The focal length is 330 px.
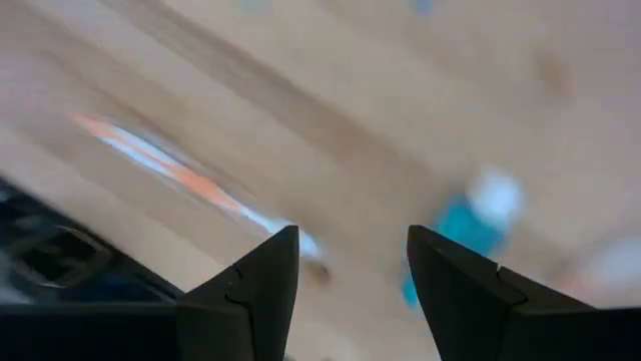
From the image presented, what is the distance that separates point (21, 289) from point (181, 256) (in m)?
0.10

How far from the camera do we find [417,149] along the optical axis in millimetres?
188

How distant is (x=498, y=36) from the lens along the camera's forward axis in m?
0.16

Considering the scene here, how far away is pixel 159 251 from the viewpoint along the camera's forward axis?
0.25 m

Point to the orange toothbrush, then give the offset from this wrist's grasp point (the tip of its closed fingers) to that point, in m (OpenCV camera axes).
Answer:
(171,164), offset (-0.115, -0.031, 0.115)

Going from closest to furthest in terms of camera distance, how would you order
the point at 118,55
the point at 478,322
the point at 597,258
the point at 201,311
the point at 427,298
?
1. the point at 201,311
2. the point at 478,322
3. the point at 427,298
4. the point at 597,258
5. the point at 118,55

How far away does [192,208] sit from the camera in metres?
0.23

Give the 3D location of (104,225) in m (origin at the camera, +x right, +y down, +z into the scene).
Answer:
(-0.173, 0.033, 0.255)

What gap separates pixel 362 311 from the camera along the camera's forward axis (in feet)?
0.75

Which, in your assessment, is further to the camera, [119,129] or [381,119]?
[119,129]

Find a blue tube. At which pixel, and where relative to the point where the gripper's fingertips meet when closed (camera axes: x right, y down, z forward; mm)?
[471, 226], offset (78, 7, 85)

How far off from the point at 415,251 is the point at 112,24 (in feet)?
0.74

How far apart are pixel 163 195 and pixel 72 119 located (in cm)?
8.5

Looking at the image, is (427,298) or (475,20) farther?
(475,20)

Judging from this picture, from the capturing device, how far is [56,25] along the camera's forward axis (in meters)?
0.21

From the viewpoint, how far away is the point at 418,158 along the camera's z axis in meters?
0.19

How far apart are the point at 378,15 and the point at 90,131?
21.1 centimetres

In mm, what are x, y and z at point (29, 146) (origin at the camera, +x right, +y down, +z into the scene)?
(-226, -28, 248)

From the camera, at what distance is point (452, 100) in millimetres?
176
